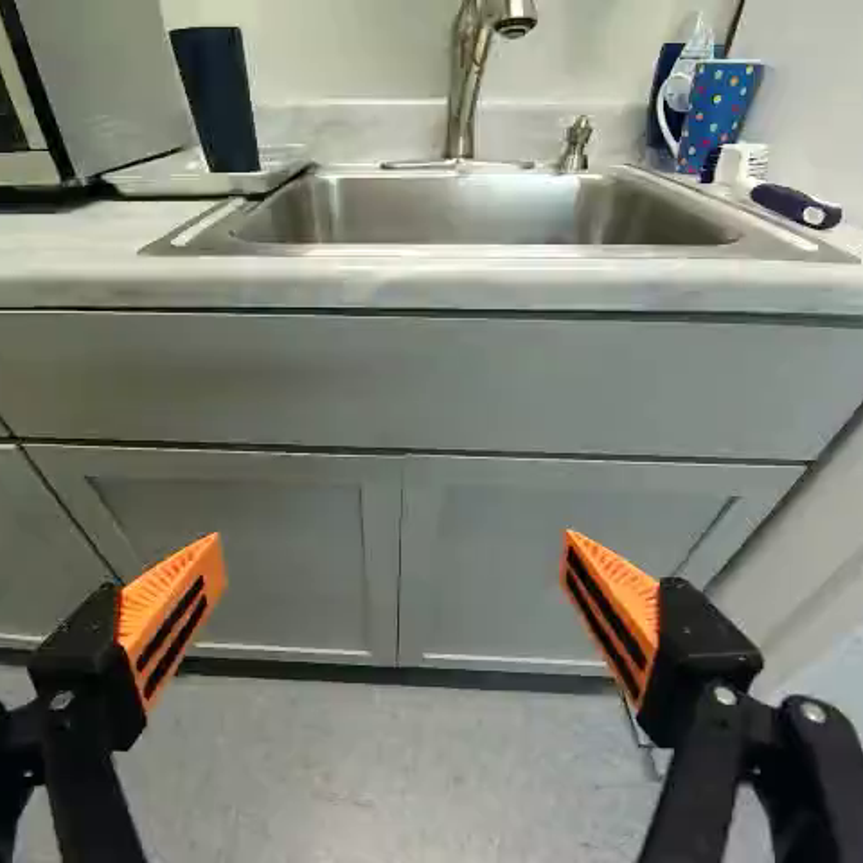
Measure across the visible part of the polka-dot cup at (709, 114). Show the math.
Actual size ≈ 7.6 cm
Opposite edges: (690, 110), (743, 122)
Size in pixels = √((743 - 690)² + (122 - 110)²) = 54 px
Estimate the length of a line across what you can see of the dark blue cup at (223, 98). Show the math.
Actual size ≈ 7.6 cm
Opposite edges: (189, 104), (249, 95)
Size in pixels = √((249 - 189)² + (104 - 95)²) = 61 px
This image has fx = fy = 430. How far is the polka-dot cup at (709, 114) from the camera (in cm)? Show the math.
Depth = focal length × actual size / size in pixels = 430 × 7.6 / 54 = 60.5 cm
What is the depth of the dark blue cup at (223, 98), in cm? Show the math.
Depth = focal length × actual size / size in pixels = 430 × 7.6 / 61 = 53.6 cm
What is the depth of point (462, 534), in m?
0.58
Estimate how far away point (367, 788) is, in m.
0.74
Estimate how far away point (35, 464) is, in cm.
54.7
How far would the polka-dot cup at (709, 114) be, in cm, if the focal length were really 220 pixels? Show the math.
Depth = focal length × actual size / size in pixels = 220 × 7.6 / 54 = 31.0 cm
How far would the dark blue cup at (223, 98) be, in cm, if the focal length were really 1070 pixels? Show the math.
Depth = focal length × actual size / size in pixels = 1070 × 7.6 / 61 = 133.3 cm
